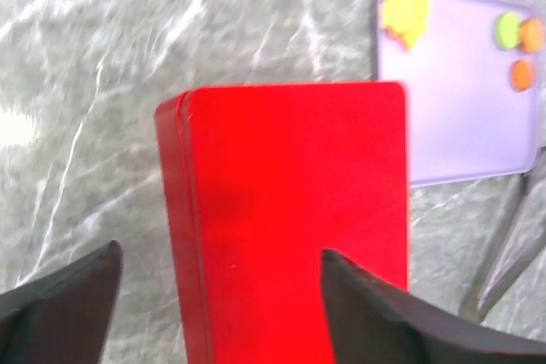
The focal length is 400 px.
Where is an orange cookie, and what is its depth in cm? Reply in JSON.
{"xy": [522, 73], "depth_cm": 52.7}
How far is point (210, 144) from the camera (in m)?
0.256
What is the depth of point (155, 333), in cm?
32.9
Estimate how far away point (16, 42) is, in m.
0.266
